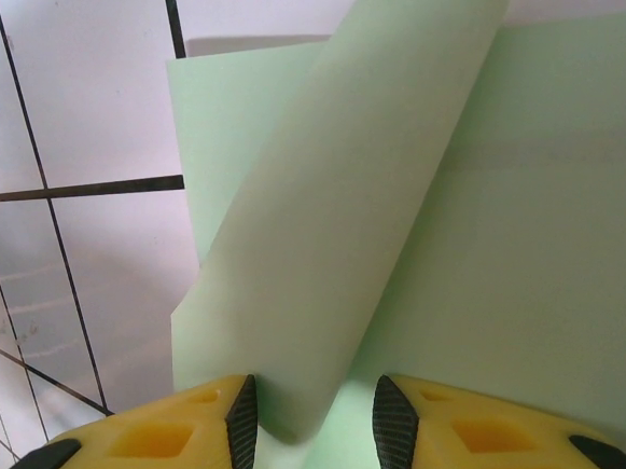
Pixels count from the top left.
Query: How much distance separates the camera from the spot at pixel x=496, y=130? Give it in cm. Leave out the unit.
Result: 6.5
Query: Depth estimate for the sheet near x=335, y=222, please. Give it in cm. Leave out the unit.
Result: 8.3
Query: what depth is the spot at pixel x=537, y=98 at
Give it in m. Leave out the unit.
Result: 0.061
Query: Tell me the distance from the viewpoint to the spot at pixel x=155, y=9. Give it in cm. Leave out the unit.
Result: 10.3
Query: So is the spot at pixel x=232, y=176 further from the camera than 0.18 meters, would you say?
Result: No.
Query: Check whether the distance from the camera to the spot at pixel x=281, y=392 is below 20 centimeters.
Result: Yes.
